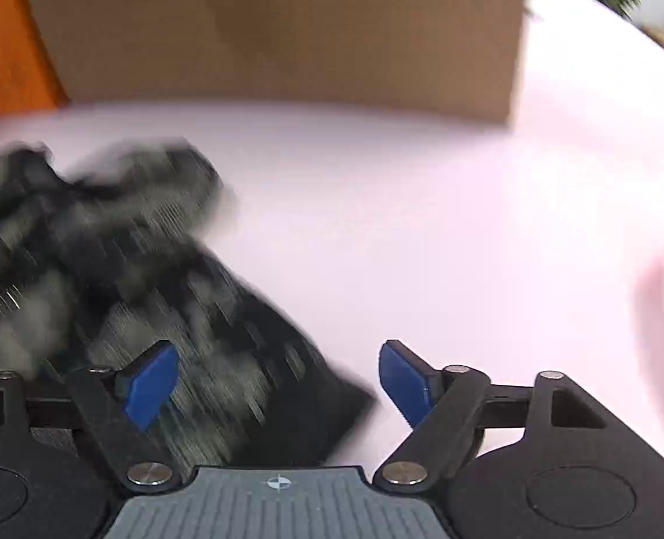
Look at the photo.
For this image, determine the depth of the surface at <395, 335>. In inches, please.
about 7.3 inches
For this image, determine the depth of the surface at <621, 326>. In inches, please.
about 7.2 inches
For this image, determine the depth of the surface at <478, 354>. In inches, please.
about 7.0 inches
For this image, determine the depth of the surface at <489, 51>. In inches, please.
about 9.8 inches
For this image, determine the depth of the surface at <538, 316>. In inches, please.
about 7.4 inches
For this image, determine the depth of the surface at <153, 268>. In inches, please.
about 7.9 inches
Depth to the surface at <363, 295>, please. In inches, please.
about 7.9 inches
Any idea how far the surface at <363, 295> is from the surface at <489, 51>? In inches, please.
about 7.4 inches
